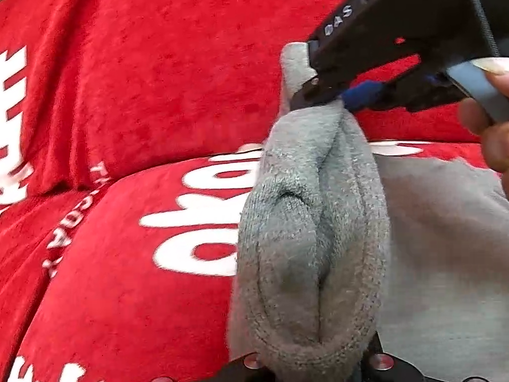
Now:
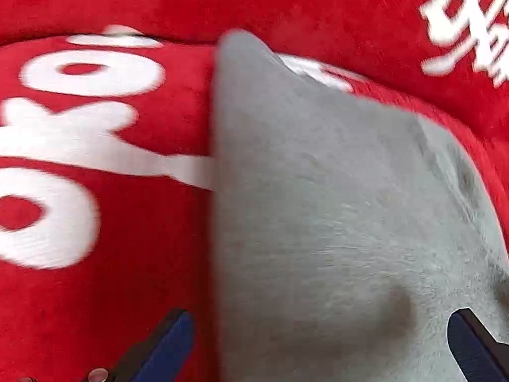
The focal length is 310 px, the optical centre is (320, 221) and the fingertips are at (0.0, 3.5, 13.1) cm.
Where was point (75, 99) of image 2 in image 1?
[237, 190]
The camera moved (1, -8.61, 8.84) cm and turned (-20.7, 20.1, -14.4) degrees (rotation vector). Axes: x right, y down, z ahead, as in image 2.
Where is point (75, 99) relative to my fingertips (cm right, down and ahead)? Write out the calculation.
Same point in image 1: (237, 190)
Lens distortion: too large to triangulate
Estimated depth ≈ 15.7 cm
Right of the camera ≈ -17.6 cm
Down from the camera ≈ -8.7 cm
From the fingertips = (right, down, depth) − fingertips = (-17.6, -8.7, 15.7) − (0.0, 3.5, 13.1) = (-17.6, -12.2, 2.6) cm
Is that point where the fingertips would close? no
